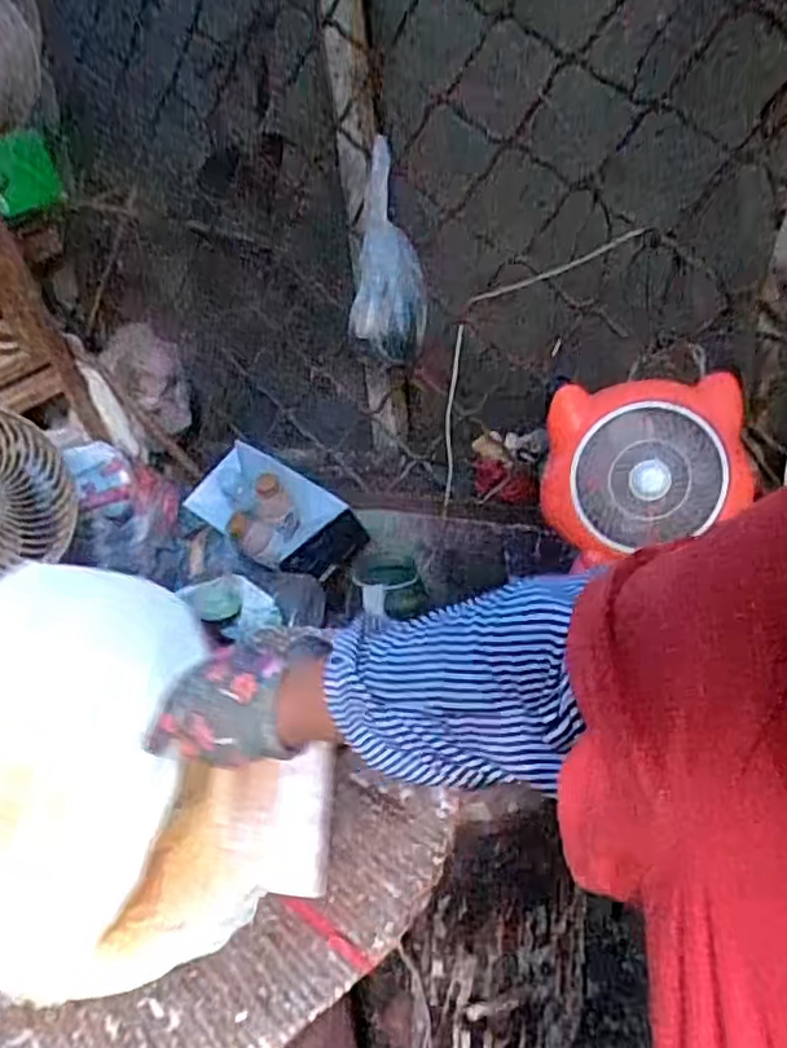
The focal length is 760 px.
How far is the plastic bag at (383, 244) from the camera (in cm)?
125.0
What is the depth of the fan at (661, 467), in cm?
97.4
